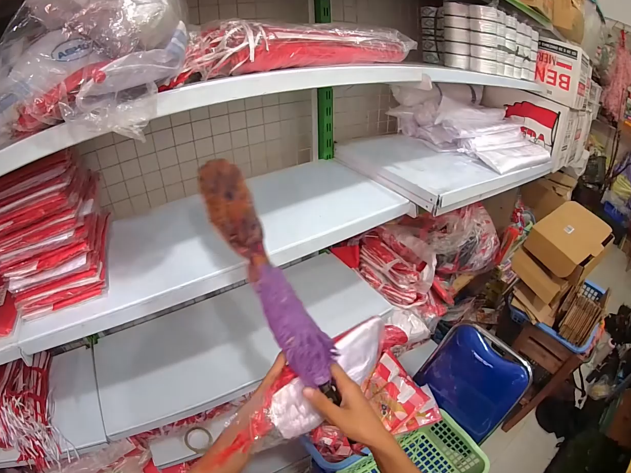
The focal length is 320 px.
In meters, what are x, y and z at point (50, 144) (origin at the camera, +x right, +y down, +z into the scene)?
(-0.319, -0.112, 0.268)

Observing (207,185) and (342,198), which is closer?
(207,185)

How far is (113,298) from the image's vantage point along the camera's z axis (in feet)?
1.467

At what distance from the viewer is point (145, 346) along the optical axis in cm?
77.1

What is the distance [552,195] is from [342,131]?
1295 millimetres

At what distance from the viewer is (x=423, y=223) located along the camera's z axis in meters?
1.126

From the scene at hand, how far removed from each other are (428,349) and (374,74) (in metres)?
1.398

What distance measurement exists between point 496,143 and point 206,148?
97.5 centimetres

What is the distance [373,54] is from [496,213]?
118.9 centimetres

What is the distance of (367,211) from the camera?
67.8cm

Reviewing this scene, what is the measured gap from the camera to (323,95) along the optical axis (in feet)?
2.765

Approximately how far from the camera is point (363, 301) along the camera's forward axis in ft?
3.027

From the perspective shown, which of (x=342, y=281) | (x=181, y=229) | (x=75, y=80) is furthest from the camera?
(x=342, y=281)

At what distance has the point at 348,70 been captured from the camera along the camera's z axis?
471 mm

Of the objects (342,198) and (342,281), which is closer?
(342,198)

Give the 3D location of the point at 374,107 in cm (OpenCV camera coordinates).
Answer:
(20.6, -43.2, 98.9)

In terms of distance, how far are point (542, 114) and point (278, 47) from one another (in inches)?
51.72

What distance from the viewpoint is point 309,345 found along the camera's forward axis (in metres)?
0.383

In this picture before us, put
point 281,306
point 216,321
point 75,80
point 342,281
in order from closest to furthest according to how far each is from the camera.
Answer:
point 75,80, point 281,306, point 216,321, point 342,281

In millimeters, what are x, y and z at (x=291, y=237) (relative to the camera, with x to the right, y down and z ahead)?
(-45, 3, 597)

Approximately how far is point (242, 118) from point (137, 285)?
0.504 meters

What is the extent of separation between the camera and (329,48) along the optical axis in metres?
0.478
